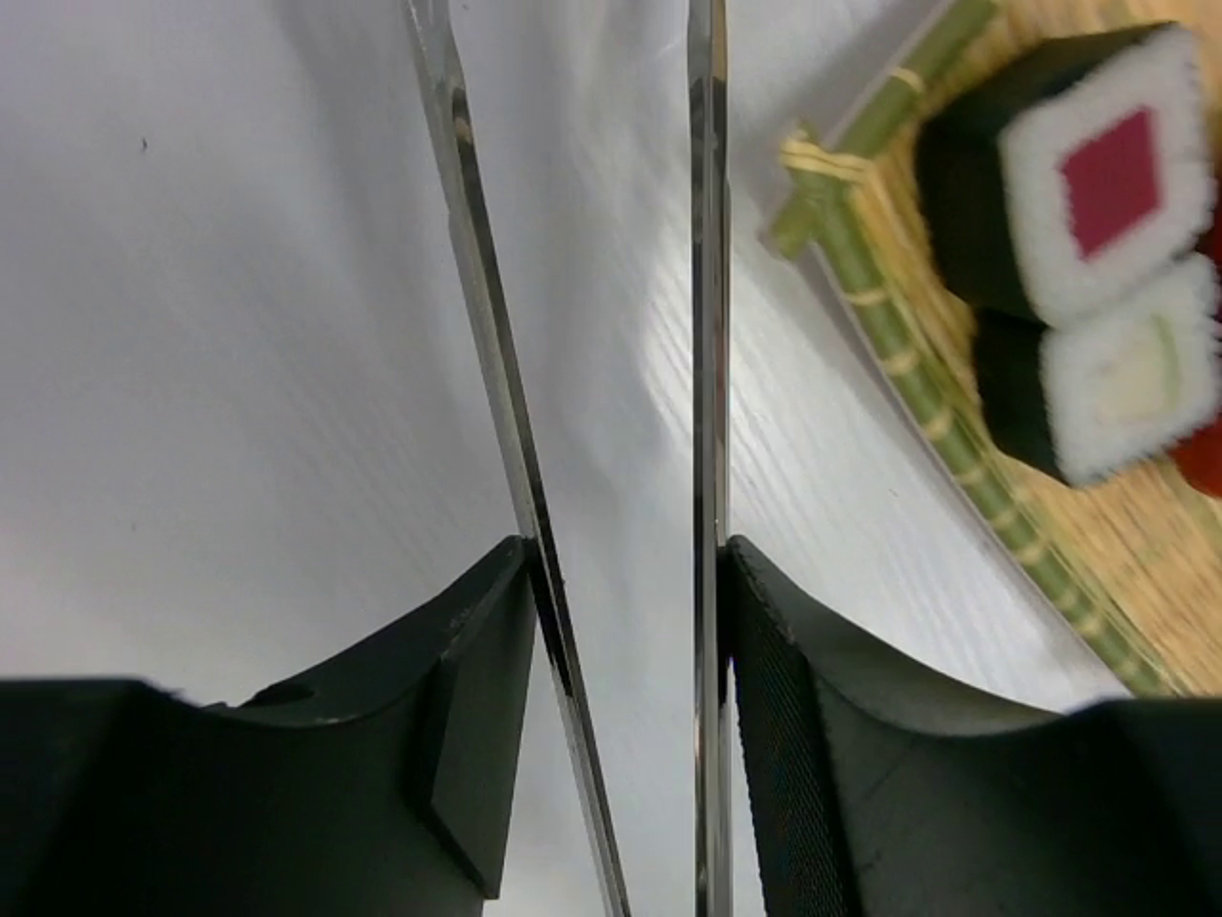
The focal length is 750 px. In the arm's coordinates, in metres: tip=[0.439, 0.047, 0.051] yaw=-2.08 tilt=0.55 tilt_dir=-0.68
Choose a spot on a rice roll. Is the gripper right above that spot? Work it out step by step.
Rice roll: at (1066, 172)
Spot straight below the gripper: (614, 498)
Gap right in the picture ≈ 0.076 m
Gap up in the picture ≈ 0.072 m
Picture right, in the arm's axes = (cos(yaw), sin(yaw)) = (cos(-2.08), sin(-2.08)) = (-0.487, -0.873)
Picture up, in the arm's axes = (-sin(yaw), cos(yaw)) = (0.873, -0.487)
Move = gap right · picture right + gap up · picture up = 0.076 · (-0.487, -0.873) + 0.072 · (0.873, -0.487) = (0.026, -0.101) m
New position = tip + move = (0.439, 0.047) + (0.026, -0.101) = (0.465, -0.054) m
Distance to move = √(0.026² + (-0.101)²) = 0.104 m
Lined up (within 0.02 m)? 0.104 ≥ 0.02, so no
